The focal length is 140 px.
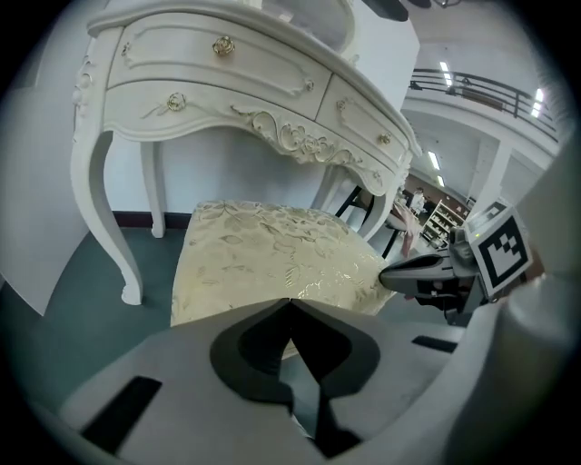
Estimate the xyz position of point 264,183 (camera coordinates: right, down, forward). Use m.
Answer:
(-0.145, -0.269, 0.729)

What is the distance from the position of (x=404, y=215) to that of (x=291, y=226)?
30.78 inches

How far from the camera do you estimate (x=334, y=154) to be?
29.2cm

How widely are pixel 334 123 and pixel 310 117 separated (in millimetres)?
62

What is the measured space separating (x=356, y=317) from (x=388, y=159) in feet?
1.53

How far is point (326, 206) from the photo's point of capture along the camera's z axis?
0.88m

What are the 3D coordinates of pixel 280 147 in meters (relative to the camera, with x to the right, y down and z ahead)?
(-0.021, -0.167, 0.244)

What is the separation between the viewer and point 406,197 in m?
0.83

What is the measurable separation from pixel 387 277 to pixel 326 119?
12.62 inches

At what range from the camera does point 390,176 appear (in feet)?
1.29

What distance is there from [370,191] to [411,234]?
49.1 cm

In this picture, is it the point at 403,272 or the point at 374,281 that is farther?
the point at 374,281

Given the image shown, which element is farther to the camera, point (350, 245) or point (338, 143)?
point (338, 143)

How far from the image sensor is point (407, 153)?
356mm

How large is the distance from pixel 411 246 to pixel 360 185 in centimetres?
55.9

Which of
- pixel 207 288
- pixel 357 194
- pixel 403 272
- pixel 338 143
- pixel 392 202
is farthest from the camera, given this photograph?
pixel 357 194

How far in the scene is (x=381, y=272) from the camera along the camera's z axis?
181 millimetres

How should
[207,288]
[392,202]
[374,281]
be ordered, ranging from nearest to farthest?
[207,288]
[374,281]
[392,202]

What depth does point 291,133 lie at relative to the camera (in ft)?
0.76

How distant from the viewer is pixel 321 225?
0.815 ft

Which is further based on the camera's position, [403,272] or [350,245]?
[350,245]

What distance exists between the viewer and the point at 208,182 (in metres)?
0.60

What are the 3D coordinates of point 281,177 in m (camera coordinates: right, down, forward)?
(-0.050, -0.310, 0.744)
